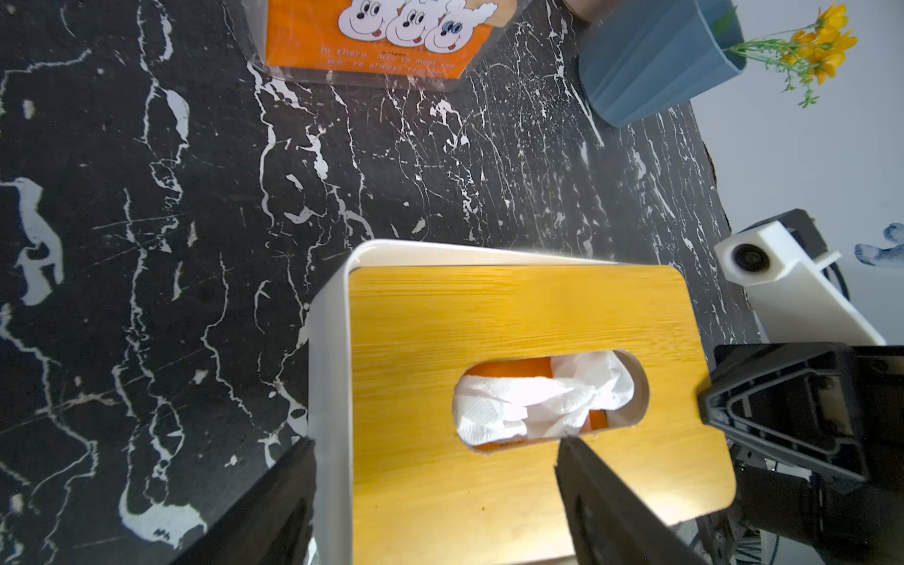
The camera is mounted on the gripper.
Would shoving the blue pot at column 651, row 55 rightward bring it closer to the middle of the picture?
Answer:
No.
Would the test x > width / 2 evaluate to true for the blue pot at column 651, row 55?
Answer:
Yes.
